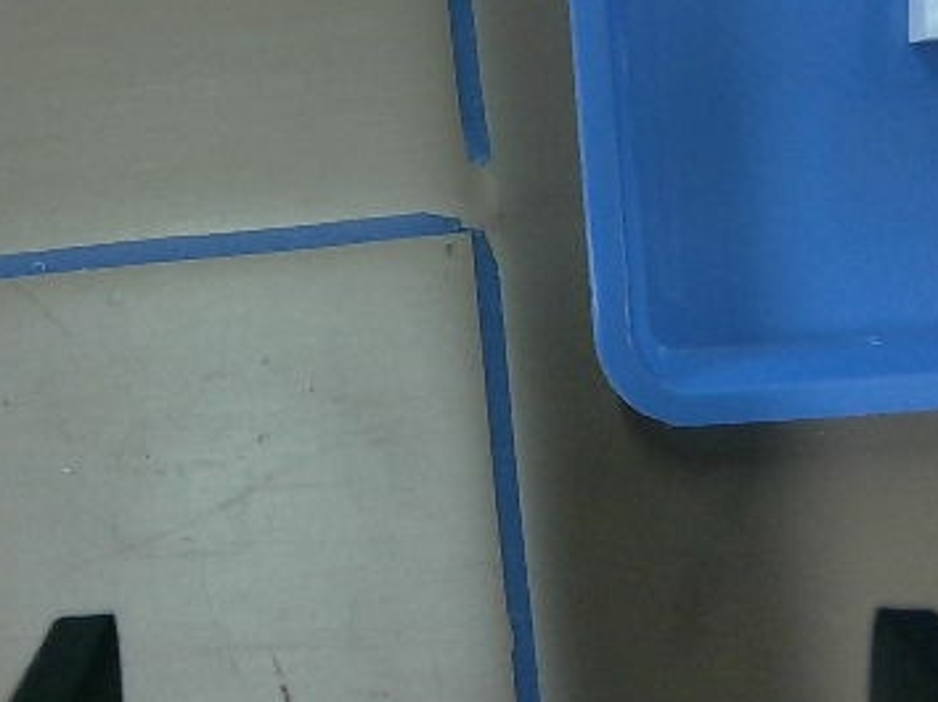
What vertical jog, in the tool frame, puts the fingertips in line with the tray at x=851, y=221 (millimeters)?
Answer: up by 4 millimetres
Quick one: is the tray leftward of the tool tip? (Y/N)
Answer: N
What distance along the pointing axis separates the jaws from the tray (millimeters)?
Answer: about 345 millimetres
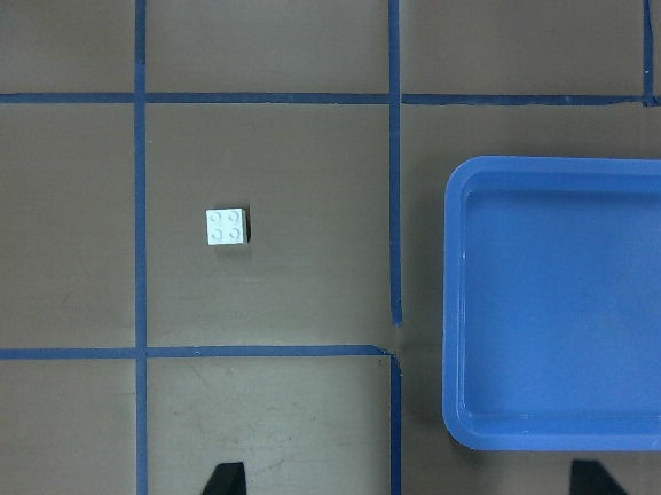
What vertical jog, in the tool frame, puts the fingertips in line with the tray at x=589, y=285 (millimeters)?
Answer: up by 9 millimetres
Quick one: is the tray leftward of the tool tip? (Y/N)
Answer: N
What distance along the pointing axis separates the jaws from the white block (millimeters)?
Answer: about 339 millimetres
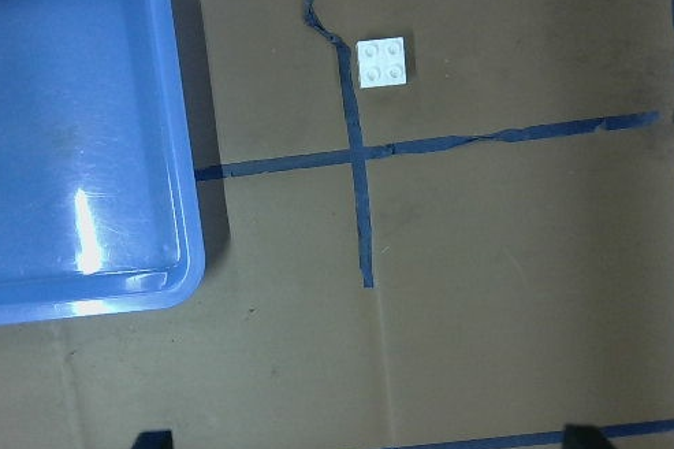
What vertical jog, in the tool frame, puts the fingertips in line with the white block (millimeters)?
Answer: up by 132 millimetres
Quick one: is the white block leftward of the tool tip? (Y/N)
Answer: N
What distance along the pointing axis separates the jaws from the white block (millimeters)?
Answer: about 292 millimetres
